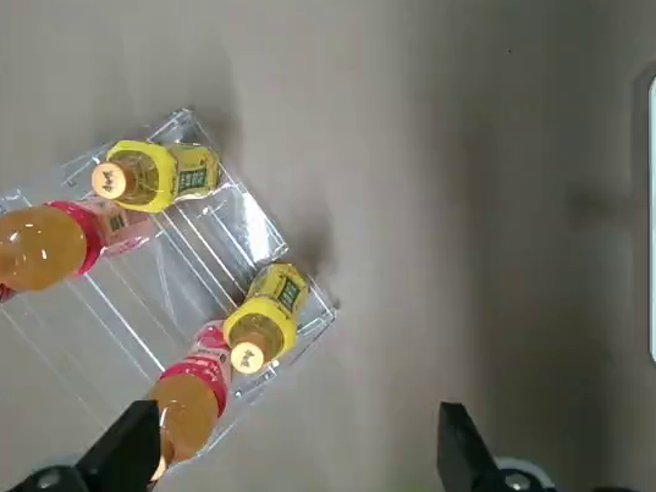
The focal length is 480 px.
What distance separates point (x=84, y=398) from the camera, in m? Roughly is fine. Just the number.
0.66
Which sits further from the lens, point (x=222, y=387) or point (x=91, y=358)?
point (x=91, y=358)
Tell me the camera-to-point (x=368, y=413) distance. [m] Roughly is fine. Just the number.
0.64
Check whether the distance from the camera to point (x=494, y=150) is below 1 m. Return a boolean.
true
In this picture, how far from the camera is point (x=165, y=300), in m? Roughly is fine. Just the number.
0.62
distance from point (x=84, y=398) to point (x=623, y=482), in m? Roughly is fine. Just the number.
0.76
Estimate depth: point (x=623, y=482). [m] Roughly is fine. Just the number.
0.64
